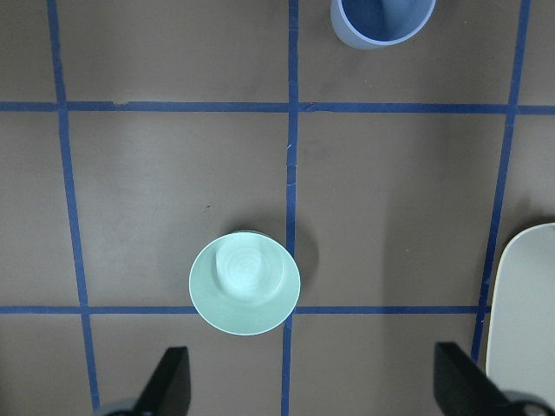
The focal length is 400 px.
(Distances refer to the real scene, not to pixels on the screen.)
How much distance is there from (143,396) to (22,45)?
0.43 metres

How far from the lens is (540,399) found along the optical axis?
517 millimetres

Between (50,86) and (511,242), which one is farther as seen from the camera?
(511,242)

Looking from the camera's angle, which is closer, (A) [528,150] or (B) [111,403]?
(A) [528,150]

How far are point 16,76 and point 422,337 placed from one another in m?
0.55

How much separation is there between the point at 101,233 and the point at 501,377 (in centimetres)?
52.0

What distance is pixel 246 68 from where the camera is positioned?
1.366 feet

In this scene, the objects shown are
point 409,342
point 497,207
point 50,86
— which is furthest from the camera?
point 409,342

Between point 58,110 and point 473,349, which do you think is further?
point 473,349

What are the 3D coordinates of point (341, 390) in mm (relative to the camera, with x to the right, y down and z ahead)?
(79, 233, 516)

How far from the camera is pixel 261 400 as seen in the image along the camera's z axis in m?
0.52

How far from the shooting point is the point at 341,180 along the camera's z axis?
448 millimetres

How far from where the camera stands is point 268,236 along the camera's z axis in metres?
0.46

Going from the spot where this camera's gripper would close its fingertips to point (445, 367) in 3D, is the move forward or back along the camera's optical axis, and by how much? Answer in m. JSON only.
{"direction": "back", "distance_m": 0.026}

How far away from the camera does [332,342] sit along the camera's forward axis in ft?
1.63

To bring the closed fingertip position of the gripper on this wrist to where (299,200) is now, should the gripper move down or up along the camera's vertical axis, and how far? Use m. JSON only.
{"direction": "up", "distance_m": 0.066}

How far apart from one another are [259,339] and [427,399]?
0.773ft

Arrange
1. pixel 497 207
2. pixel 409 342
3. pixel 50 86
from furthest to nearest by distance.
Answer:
pixel 409 342
pixel 497 207
pixel 50 86

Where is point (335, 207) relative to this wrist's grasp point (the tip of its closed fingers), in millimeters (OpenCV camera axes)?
(51, -58, 295)

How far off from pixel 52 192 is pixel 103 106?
11.4 centimetres

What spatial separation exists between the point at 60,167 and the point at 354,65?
333mm

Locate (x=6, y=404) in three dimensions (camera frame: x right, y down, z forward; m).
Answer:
(-0.350, 0.252, 0.513)

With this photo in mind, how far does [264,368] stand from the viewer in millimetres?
505

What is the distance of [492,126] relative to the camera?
0.44 metres

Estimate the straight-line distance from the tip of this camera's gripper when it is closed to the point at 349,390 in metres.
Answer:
0.41

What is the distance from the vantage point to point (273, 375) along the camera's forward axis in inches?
20.00

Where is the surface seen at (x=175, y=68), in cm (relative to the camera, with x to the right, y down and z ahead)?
(-10.7, -14.3, 41.5)
